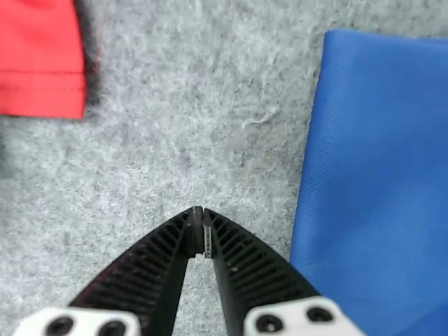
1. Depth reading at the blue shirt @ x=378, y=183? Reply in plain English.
About 5.8 in from the camera.
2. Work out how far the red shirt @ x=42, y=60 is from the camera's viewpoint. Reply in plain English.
About 5.0 in from the camera.
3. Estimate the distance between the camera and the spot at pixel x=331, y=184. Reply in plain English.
Somewhere near 5.7 in.
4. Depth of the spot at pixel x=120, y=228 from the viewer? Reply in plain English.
Depth: 6.5 in.
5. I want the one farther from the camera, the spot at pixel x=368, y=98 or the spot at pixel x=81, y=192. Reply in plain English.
I think the spot at pixel x=81, y=192.
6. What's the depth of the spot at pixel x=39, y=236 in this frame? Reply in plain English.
Looks like 6.5 in.
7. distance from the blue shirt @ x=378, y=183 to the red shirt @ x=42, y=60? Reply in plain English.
Roughly 6.0 in.
